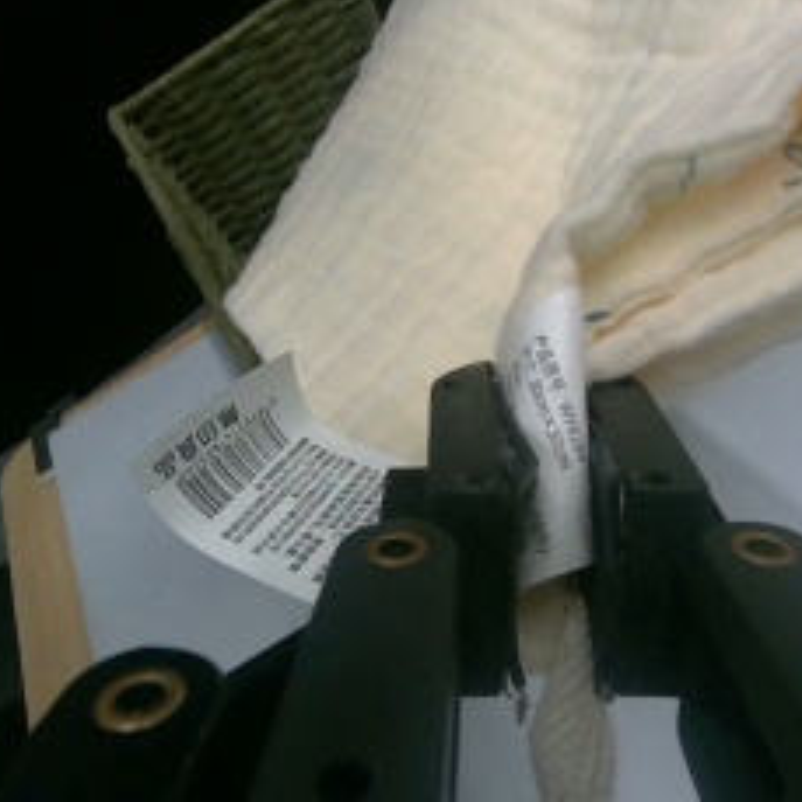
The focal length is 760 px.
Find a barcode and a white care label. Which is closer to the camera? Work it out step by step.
Barcode: at (232, 467), depth ~ 12.9 cm
White care label: at (562, 422), depth ~ 9.0 cm
Depths: 9.0 < 12.9
Closer: white care label
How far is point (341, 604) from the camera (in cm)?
6.3
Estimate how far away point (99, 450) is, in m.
0.415
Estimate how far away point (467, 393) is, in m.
0.100
